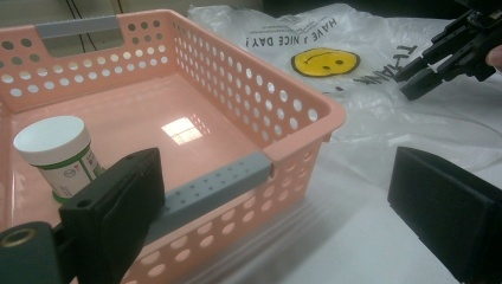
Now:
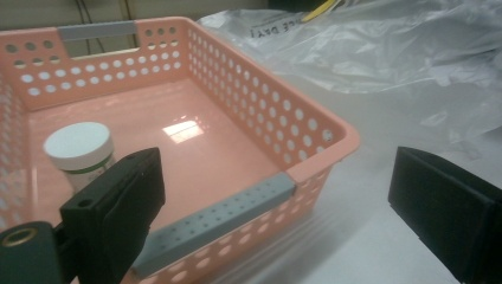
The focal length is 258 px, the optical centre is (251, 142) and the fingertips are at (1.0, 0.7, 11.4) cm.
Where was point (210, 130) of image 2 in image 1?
[199, 124]
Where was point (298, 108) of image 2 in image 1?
[282, 89]
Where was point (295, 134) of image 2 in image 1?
[281, 117]
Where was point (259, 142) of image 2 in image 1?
[248, 130]
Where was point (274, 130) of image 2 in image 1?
[260, 116]
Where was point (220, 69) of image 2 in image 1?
[205, 58]
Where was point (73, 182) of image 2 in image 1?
[48, 179]
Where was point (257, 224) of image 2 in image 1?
[240, 211]
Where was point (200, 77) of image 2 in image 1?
[187, 70]
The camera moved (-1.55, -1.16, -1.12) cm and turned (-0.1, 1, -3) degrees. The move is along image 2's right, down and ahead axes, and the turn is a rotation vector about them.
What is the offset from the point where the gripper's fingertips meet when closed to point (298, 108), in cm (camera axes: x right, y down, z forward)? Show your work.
Match in image 1: (282, 89)
Lens distortion: small
Corrected for the turn = (282, 89) rotated by (0.1, -1, 3) degrees = (280, 90)
Disparity in x = 280 − 298 = -18 px
Pixels from centre = 280 − 251 = 29 px
Depth = (focal length × move right − pixels from centre × move ahead) ÷ disparity = (258 × (-1.55) − 29 × (-1.12)) ÷ (-18) = (-399.9 − (-32.48)) ÷ (-18) = -367.42 ÷ (-18) = 20.4 cm
Right of the camera = (x − centre x) × depth ÷ focal length = (298 − 251) × 20.4 ÷ 258 = 3.7 cm
Down from the camera = (y − centre y) × depth ÷ focal length = (108 − 142) × 20.4 ÷ 258 = -2.7 cm
Offset = (right, down, depth) − fingertips = (3.7, -2.7, 20.4) − (1.0, 0.7, 11.4) = (2.7, -3.4, 9.0) cm
If I closed now, would that point be between the fingertips? no
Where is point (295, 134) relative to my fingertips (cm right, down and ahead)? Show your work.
Match in image 1: (281, 117)
Lens distortion: small
Corrected for the turn = (281, 117) rotated by (0.1, -1, 3) degrees = (278, 118)
Disparity in x = 278 − 295 = -17 px
Pixels from centre = 278 − 251 = 27 px
Depth = (focal length × move right − pixels from centre × move ahead) ÷ disparity = (258 × (-1.55) − 27 × (-1.12)) ÷ (-17) = (-399.9 − (-30.24)) ÷ (-17) = -369.66 ÷ (-17) = 21.7 cm
Right of the camera = (x − centre x) × depth ÷ focal length = (295 − 251) × 21.7 ÷ 258 = 3.7 cm
Down from the camera = (y − centre y) × depth ÷ focal length = (134 − 142) × 21.7 ÷ 258 = -0.7 cm
Offset = (right, down, depth) − fingertips = (3.7, -0.7, 21.7) − (1.0, 0.7, 11.4) = (2.7, -1.4, 10.3) cm
If I closed now, would that point be between the fingertips? no
